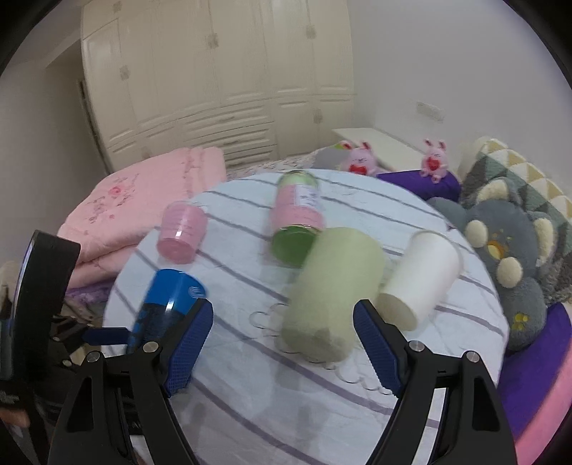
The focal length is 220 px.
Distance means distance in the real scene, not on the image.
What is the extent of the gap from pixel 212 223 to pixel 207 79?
1713mm

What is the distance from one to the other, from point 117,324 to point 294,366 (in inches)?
9.04

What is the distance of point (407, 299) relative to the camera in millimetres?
161

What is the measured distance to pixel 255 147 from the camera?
1838 mm

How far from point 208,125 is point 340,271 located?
1.898 metres

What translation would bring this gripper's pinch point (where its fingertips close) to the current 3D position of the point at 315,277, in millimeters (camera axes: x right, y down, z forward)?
(26, -11, 48)

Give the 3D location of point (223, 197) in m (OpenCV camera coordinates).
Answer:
(-0.110, -0.091, 0.400)

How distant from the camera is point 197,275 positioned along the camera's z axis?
0.269 metres

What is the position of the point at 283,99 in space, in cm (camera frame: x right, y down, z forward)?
(1.2, -125.2, 159.2)

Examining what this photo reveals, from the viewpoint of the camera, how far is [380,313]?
19.4 centimetres

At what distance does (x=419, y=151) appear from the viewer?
116.1 cm

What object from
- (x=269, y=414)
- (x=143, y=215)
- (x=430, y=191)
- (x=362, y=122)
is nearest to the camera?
(x=269, y=414)

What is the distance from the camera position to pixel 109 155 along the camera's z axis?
1.483 metres

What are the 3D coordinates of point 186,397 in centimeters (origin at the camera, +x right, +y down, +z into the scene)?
(-9.0, 14.2, 15.5)

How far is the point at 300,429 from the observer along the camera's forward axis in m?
0.133

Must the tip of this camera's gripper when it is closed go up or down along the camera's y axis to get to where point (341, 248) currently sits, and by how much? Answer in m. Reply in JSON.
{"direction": "up", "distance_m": 0.034}

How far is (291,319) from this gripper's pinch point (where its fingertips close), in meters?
0.039

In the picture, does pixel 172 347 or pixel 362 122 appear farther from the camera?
pixel 362 122

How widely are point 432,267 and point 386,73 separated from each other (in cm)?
170.7

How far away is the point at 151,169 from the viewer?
1079mm

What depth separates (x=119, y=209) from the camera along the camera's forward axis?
2.512ft

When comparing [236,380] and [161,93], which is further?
[161,93]

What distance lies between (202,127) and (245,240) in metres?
1.754

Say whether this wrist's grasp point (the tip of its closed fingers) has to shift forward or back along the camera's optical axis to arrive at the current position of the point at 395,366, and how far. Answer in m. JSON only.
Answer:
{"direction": "back", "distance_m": 0.065}

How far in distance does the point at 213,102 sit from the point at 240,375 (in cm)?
192.3

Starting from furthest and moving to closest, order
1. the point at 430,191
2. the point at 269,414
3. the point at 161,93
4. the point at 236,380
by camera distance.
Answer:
the point at 161,93 → the point at 430,191 → the point at 236,380 → the point at 269,414

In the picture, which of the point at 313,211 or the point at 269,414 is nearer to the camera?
the point at 269,414
